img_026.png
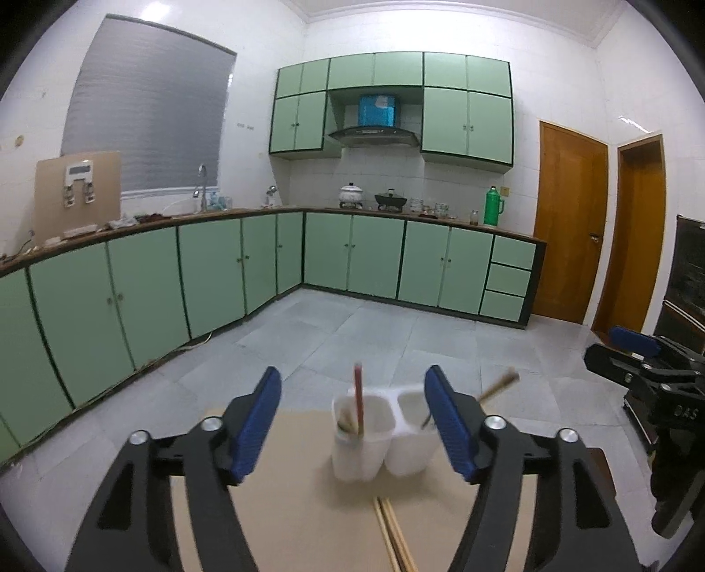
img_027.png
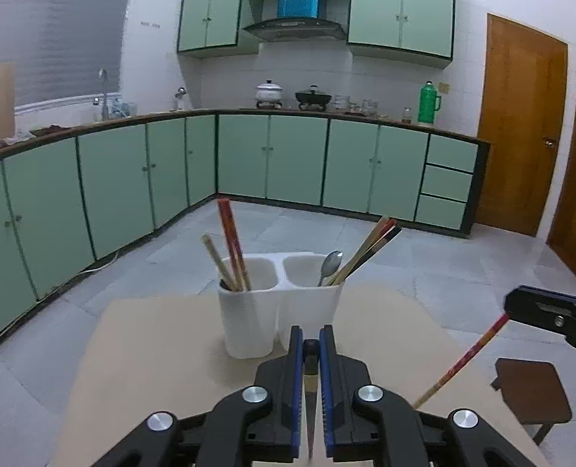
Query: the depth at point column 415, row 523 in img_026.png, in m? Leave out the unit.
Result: 0.25
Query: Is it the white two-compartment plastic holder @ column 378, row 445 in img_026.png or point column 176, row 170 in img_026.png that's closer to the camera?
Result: white two-compartment plastic holder @ column 378, row 445 in img_026.png
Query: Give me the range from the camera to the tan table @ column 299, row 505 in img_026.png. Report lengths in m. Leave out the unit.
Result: 0.27
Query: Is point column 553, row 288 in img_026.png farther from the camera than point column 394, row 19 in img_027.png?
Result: yes
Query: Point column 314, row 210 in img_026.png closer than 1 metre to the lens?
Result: no
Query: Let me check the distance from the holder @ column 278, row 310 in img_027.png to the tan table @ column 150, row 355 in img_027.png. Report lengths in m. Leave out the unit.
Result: 0.20
